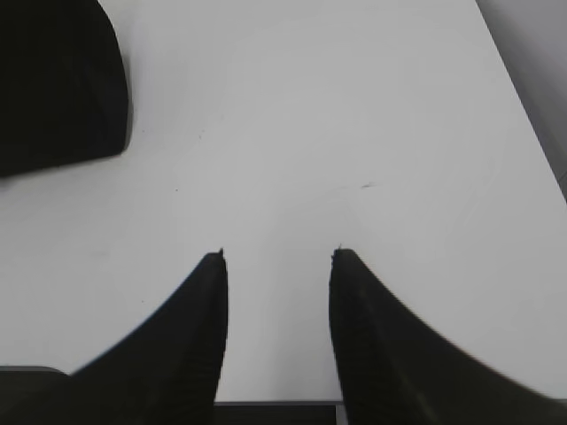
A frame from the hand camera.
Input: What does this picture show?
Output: A mostly bare white surface seen from a gripper camera, with two dark gripper fingers at the bottom and a black object partly in view at the top left.
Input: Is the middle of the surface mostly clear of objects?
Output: Yes, it's mostly clear.
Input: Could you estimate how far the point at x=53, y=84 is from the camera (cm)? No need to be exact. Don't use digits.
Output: Thirty-five centimetres
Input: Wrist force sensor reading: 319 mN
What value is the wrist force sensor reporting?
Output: The wrist force sensor reads 319 mN.
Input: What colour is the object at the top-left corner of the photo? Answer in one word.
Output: Black
